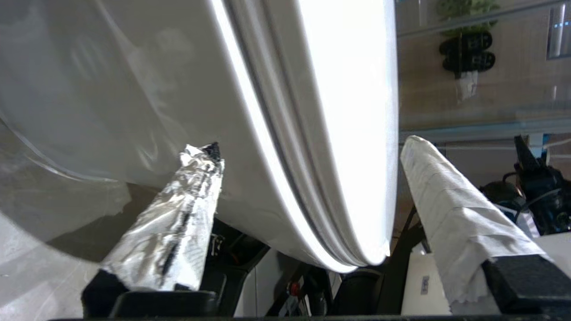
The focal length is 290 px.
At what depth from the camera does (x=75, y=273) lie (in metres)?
0.464

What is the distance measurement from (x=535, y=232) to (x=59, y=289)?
2.822 feet

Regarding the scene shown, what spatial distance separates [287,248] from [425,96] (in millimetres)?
1423

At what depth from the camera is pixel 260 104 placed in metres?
0.169

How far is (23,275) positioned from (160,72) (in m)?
0.428

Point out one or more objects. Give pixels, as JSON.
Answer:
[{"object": "toilet bowl", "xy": [111, 89]}]

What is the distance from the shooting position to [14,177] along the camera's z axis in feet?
1.309

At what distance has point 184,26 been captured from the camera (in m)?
0.153

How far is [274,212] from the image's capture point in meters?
0.222

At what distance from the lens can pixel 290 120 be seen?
171 millimetres

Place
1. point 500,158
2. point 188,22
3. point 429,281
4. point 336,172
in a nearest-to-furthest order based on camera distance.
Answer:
point 188,22, point 336,172, point 429,281, point 500,158

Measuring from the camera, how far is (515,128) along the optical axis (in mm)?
1082

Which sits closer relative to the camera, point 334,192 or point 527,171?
point 334,192

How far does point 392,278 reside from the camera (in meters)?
0.481

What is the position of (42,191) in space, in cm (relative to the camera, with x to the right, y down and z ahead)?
(-36.9, 3.9, 42.9)

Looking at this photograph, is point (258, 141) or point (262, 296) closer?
point (258, 141)

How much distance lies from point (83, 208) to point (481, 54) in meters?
1.566

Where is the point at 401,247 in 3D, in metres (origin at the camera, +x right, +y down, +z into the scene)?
(0.211, 0.152, 0.532)
